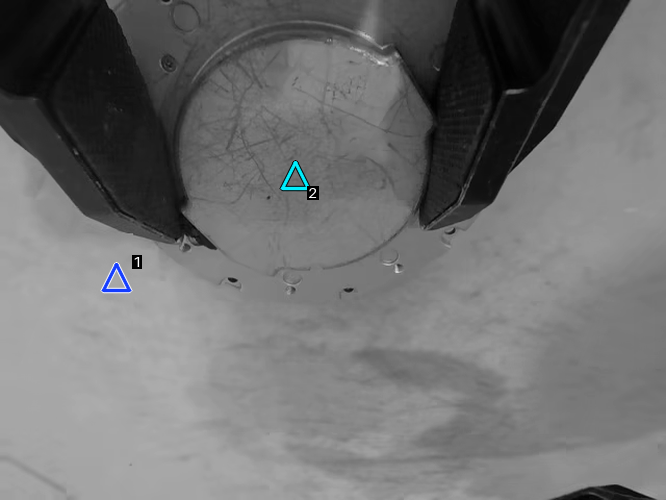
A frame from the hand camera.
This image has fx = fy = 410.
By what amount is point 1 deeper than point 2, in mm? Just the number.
56
